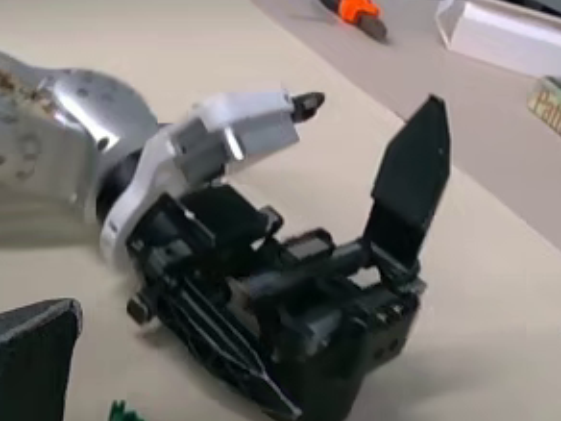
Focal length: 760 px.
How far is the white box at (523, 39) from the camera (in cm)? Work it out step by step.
Real size ~ 6.9 cm
Endpoints: (514, 69), (532, 10)
Size in pixels = sqrt((532 - 514)**2 + (69 - 10)**2) = 62 px
Depth = focal length * real size / size in pixels = 760 * 6.9 / 62 = 84.6 cm
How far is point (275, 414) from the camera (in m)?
0.301
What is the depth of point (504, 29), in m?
0.791
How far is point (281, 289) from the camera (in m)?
0.277
